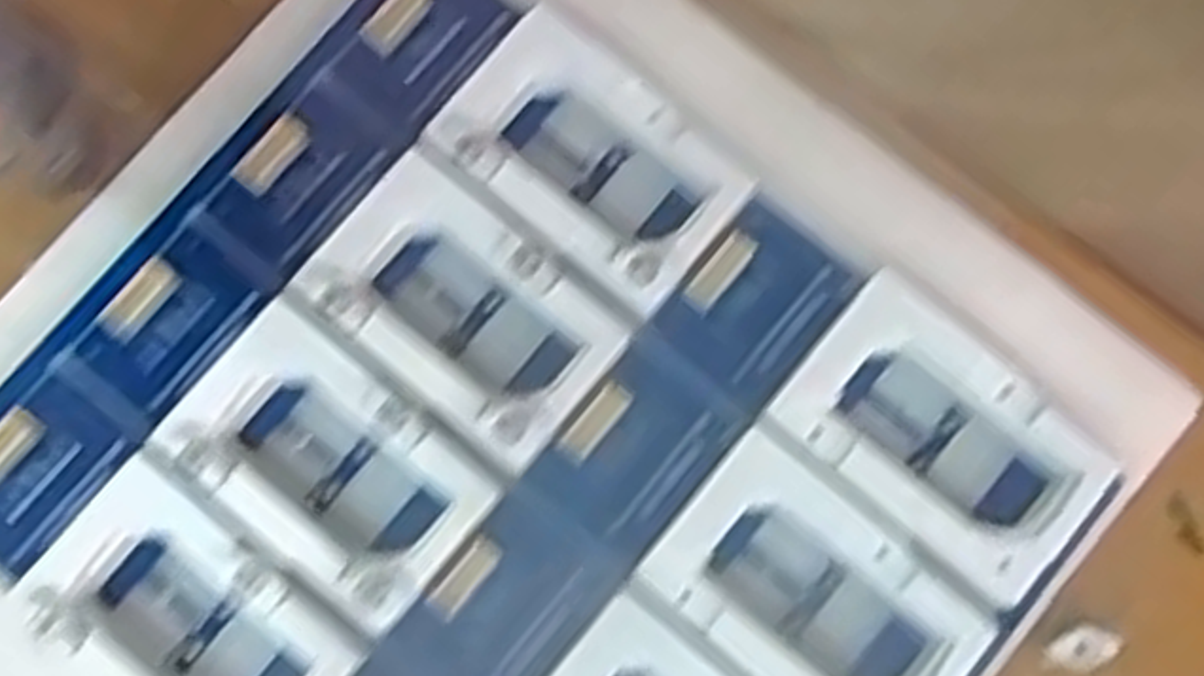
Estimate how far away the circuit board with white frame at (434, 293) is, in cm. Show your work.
Edges: (343, 214), (577, 409)
Physical size ≈ 6.3 cm
Apparent size = sqrt((577 - 343)^2 + (409 - 214)^2) = 305 px
Focal length ≈ 1390 px
Distance from the camera = focal length * physical size / apparent size = 1390 * 6.3 / 305 = 28.7 cm
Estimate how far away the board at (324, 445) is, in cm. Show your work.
Edges: (206, 369), (439, 566)
Physical size ≈ 6.2 cm
Apparent size = sqrt((439 - 206)^2 + (566 - 369)^2) = 305 px
Distance from the camera = focal length * physical size / apparent size = 1390 * 6.2 / 305 = 28.3 cm
